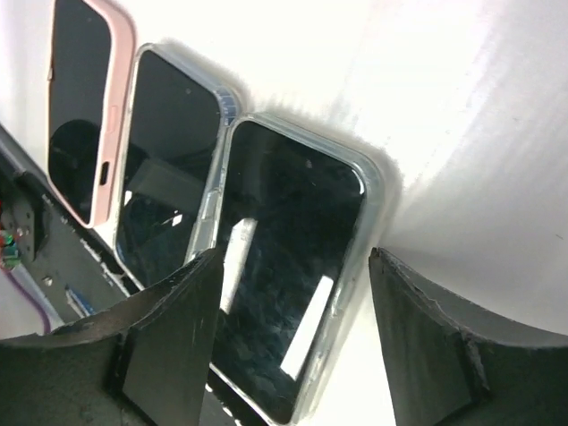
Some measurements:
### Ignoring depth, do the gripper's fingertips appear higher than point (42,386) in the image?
Yes.

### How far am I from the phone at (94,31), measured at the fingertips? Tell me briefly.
18.0 cm from the fingertips.

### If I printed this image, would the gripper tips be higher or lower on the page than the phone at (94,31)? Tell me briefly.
In the image, the gripper tips appear lower than the phone at (94,31).

